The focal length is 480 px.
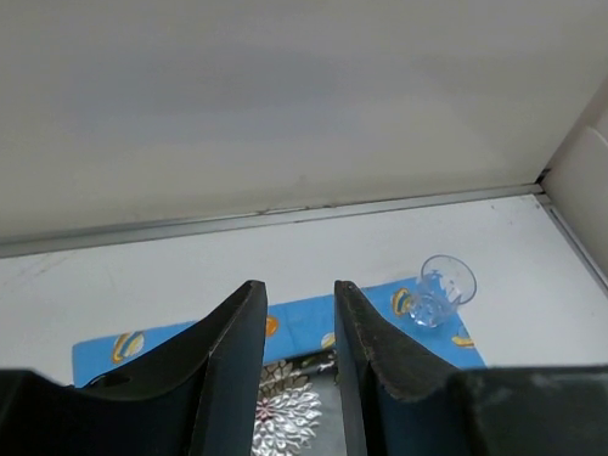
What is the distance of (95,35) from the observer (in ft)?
1.71

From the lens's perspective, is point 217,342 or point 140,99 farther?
point 140,99

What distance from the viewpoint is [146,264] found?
0.71 m

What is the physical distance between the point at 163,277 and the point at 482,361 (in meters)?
0.49

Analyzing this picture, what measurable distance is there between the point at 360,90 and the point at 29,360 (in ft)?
1.86

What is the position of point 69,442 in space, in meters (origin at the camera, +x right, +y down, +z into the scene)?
(-0.019, 0.018, 0.039)

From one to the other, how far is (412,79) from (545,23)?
21.1cm

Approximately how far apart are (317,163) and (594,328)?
0.54 meters

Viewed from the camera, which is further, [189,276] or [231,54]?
[189,276]

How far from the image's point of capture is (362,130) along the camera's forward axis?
748 mm

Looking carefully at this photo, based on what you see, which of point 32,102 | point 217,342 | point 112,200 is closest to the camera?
point 217,342

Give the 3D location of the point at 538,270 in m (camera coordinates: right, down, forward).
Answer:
(0.418, 0.076, 0.833)

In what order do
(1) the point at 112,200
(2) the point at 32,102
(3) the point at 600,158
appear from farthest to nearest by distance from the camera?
1. (3) the point at 600,158
2. (1) the point at 112,200
3. (2) the point at 32,102

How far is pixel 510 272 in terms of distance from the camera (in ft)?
2.69

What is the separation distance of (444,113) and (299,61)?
279 mm

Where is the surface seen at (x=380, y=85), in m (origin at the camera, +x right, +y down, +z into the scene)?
(0.110, -0.205, 0.688)

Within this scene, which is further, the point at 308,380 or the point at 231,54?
the point at 308,380

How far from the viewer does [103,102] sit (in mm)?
585

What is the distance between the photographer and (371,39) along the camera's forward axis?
0.62 m

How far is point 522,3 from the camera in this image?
2.125ft

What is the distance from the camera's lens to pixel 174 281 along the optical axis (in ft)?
2.31

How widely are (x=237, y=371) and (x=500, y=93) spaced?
79.2 cm

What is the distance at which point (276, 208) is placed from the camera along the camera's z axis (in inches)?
32.51
